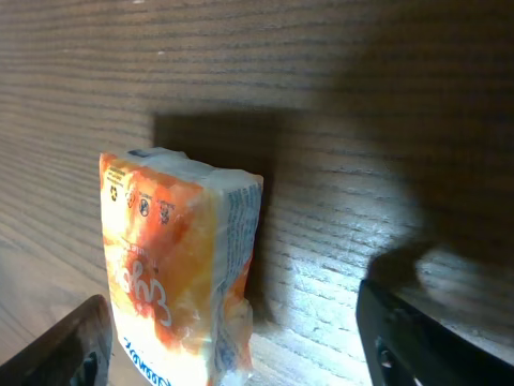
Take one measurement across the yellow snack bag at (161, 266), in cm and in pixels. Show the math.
True size ≈ 4.4 cm
Edge pixels: (107, 266), (247, 266)
Size in the image = 247 - 107 = 140 px
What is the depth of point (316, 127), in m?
0.093
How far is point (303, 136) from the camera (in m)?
0.095
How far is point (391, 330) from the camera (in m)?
0.074
